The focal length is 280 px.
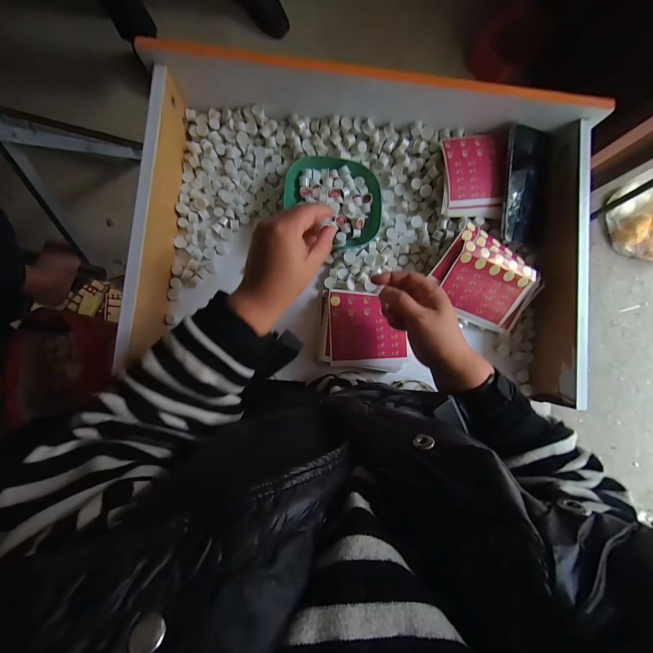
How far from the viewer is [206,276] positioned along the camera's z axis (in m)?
0.41

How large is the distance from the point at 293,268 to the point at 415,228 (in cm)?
25.6

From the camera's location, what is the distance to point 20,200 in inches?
35.34

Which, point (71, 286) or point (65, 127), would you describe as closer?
point (71, 286)

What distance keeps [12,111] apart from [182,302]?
3.145ft

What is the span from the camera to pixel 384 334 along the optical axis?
0.40 metres

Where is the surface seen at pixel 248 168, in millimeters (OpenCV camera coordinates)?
(-118, -238, 417)

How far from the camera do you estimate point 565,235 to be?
0.38 m

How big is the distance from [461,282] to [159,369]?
1.259ft

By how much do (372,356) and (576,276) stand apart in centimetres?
28.7

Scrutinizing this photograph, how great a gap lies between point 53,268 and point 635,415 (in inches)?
78.79

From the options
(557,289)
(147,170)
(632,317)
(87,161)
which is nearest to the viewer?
(147,170)

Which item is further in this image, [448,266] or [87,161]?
[87,161]

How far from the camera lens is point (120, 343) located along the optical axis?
1.049 feet

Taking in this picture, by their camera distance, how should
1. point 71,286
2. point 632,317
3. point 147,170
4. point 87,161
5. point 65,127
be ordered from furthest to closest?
point 632,317 → point 65,127 → point 71,286 → point 87,161 → point 147,170

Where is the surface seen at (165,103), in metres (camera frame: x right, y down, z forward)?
(-0.208, -0.288, 0.356)

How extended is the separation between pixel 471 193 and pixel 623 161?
0.64 metres

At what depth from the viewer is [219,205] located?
1.351 feet

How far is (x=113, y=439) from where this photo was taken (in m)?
0.23

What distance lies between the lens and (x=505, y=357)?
0.42 m

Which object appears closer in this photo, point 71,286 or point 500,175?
point 500,175

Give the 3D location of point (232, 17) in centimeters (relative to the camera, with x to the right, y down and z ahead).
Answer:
(-31.8, -104.2, 93.0)

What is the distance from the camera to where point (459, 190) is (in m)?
0.40
